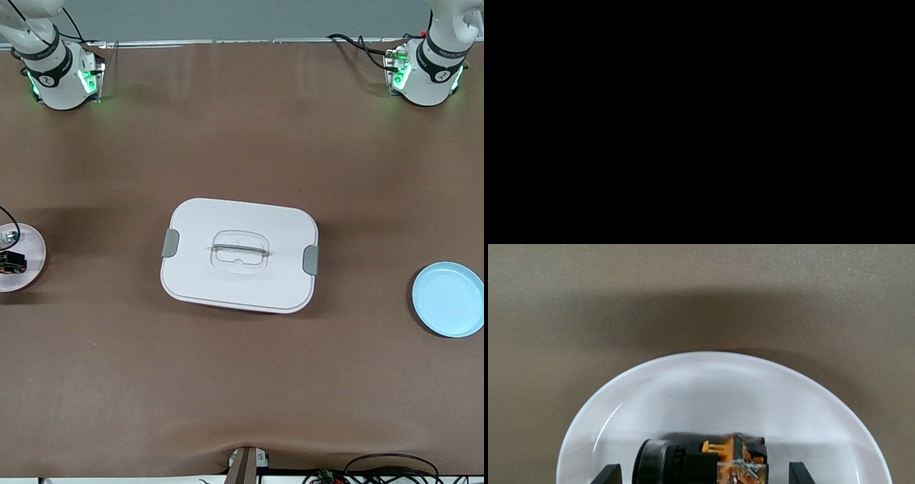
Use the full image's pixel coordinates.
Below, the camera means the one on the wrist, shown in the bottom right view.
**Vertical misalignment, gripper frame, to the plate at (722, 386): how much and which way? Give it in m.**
Up 0.049 metres

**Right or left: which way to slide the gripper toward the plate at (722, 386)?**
Right

